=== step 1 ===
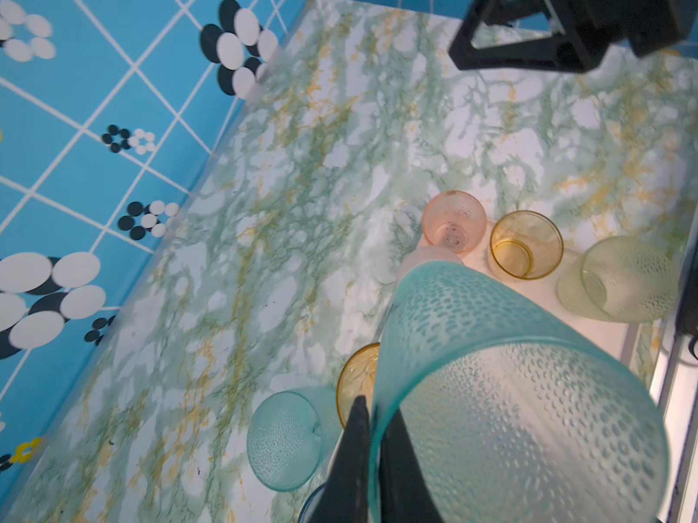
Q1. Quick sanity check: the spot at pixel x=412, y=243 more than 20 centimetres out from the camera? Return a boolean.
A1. True

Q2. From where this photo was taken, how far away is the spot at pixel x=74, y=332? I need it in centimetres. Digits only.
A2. 52.6

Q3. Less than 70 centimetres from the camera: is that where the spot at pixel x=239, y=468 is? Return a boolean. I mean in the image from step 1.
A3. True

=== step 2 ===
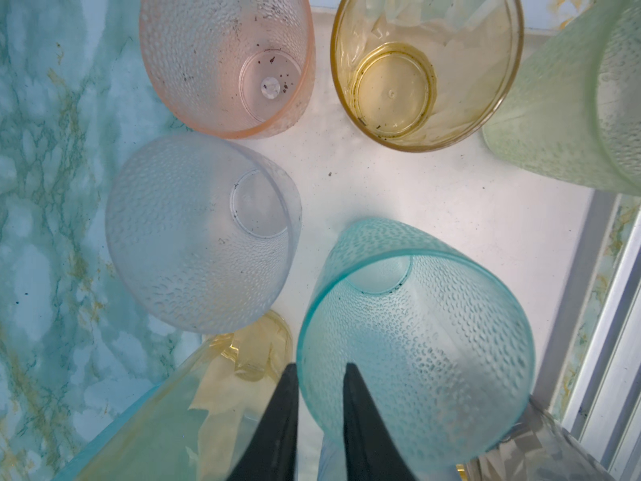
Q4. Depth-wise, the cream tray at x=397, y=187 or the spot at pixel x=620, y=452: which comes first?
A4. cream tray at x=397, y=187

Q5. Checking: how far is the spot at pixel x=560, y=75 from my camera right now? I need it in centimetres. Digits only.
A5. 9.5

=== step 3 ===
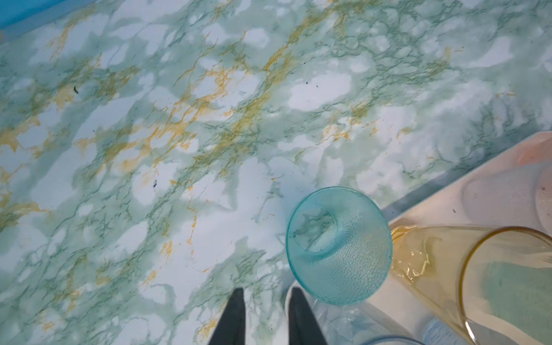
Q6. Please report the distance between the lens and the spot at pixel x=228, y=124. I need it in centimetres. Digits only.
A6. 32.8

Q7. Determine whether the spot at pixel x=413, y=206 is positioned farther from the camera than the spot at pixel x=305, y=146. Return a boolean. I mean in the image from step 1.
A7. False

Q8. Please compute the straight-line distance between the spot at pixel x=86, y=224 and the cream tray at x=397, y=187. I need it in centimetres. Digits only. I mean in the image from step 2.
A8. 25.0

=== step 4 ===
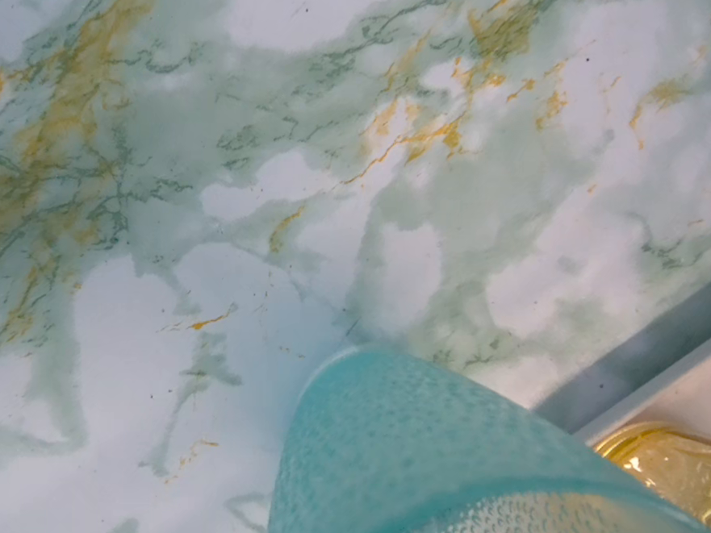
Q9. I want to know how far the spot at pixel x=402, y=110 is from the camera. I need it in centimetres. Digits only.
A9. 18.8

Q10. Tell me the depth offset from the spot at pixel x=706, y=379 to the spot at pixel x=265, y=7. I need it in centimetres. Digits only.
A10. -3.8

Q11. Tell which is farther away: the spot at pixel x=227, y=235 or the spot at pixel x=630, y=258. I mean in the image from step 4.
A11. spot at pixel x=630, y=258

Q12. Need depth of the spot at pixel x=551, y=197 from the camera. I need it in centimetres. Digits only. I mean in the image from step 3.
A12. 22.6

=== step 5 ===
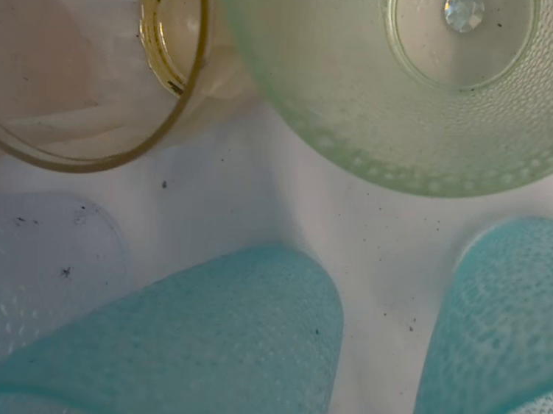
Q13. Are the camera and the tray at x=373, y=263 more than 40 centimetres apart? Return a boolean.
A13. False

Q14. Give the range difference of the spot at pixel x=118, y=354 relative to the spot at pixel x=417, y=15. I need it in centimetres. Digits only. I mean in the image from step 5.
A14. -5.5

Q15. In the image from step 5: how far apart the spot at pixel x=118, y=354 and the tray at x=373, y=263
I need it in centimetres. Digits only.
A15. 10.7

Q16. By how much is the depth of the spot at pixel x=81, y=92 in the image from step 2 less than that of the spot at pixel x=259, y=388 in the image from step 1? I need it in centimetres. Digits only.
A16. 24.5

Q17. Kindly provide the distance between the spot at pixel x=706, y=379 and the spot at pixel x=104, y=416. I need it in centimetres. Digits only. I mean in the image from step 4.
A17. 21.1

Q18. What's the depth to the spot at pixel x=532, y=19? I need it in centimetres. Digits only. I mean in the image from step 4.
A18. 19.6

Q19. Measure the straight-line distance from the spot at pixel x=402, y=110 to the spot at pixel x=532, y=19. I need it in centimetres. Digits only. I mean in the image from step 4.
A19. 5.0

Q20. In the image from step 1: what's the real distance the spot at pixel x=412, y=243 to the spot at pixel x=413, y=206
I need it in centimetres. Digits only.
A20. 5.4

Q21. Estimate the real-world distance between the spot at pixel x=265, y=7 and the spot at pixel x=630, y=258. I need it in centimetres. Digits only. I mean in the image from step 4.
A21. 14.7

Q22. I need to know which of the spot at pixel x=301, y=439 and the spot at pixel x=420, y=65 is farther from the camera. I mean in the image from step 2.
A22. spot at pixel x=301, y=439

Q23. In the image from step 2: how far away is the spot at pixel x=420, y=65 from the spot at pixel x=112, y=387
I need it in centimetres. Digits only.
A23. 35.6

